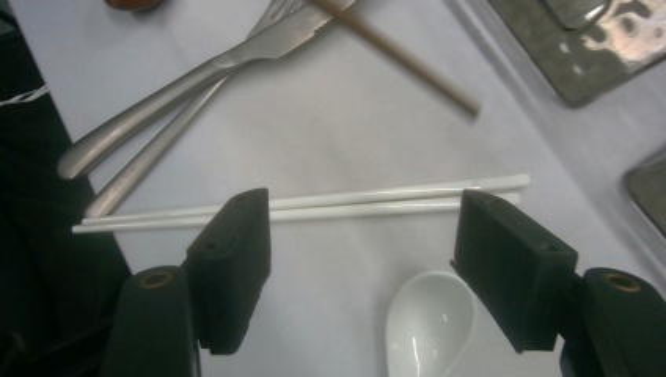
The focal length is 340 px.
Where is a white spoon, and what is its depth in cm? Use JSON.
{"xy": [431, 319], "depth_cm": 18.3}
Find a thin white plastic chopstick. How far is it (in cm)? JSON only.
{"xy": [421, 206], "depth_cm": 19.4}
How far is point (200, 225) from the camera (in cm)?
19.0
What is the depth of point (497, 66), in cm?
21.1
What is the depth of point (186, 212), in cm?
19.1
